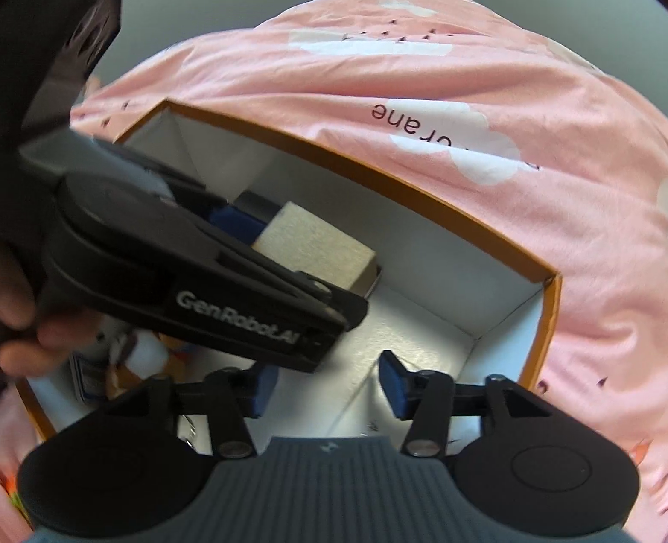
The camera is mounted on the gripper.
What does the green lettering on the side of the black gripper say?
The lettering is white rather than green, and it says GenRobot.AI.
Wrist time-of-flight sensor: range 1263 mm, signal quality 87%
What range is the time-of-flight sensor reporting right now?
The time-of-flight sensor is reporting a range of 1263 mm.
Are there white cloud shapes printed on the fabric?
Yes, there are.
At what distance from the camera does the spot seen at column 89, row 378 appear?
6.4 inches
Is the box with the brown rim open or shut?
It's open.
